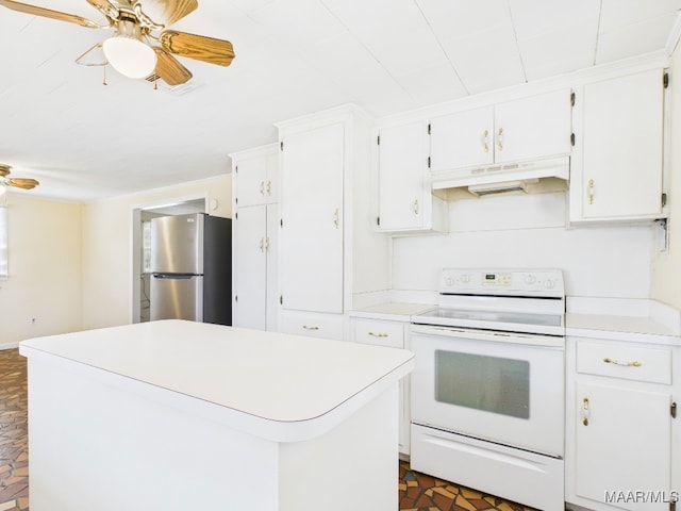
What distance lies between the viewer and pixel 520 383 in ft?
6.03

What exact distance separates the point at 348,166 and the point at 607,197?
148 centimetres

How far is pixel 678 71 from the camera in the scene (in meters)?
1.67

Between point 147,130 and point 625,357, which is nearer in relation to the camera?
point 625,357

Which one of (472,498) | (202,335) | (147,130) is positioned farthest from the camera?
(147,130)

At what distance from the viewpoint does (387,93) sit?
224 cm

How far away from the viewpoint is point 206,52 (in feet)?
4.83

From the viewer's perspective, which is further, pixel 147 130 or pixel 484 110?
pixel 147 130

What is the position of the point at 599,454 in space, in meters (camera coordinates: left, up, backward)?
(-1.20, -0.92, -1.68)

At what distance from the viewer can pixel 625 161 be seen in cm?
188

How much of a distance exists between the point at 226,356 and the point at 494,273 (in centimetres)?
187

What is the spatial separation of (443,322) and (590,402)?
0.75 m

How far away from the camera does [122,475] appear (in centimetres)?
107

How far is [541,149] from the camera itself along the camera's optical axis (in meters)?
2.09

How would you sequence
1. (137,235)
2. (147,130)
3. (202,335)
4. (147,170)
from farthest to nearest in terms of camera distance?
(137,235)
(147,170)
(147,130)
(202,335)

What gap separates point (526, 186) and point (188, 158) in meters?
2.97

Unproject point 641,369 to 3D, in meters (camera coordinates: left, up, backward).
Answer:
(-1.32, -0.50, -1.59)

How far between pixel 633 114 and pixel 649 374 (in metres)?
1.28

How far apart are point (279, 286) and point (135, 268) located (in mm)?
3638

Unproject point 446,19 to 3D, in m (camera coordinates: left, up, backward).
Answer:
(-0.46, 1.02, -1.56)

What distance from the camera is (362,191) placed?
252 cm

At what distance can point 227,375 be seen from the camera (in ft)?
3.15

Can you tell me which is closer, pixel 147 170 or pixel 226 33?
pixel 226 33
